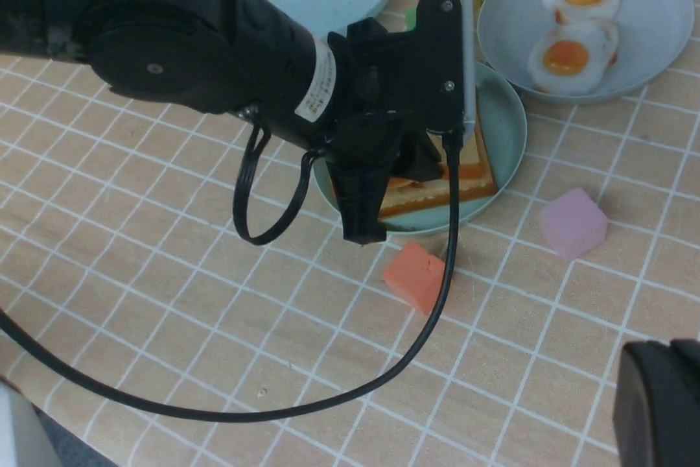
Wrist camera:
(1) Considering only the image's vertical axis, to reach the toast plate near <502, 115>, which way does the pink cube near <571, 218> need to move?
Solution: up
(2) Is the pink cube near <571, 218> less than 3 cm wide from edge to edge? Write 1 for yes and 0 for no.
Solution: 0
(3) To be horizontally centred in the wrist-camera photo, does the toast plate near <502, 115> need to move right or left?
Solution: left
